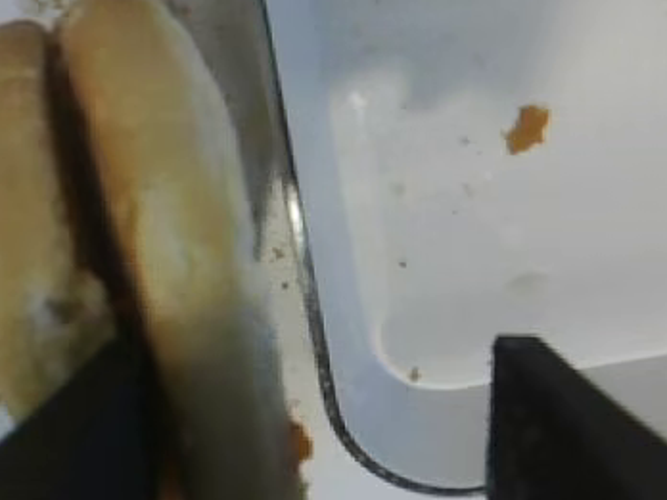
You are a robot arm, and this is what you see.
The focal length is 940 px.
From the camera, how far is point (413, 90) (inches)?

7.6 in

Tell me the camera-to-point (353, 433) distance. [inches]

7.9 in

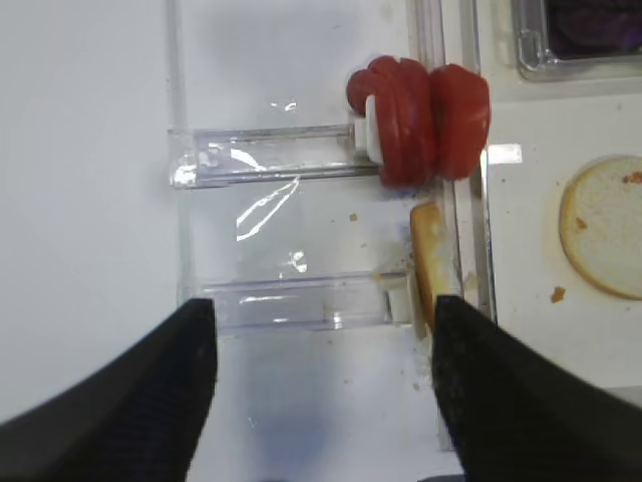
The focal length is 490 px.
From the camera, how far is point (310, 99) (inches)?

13.2 in

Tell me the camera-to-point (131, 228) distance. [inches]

13.0 in

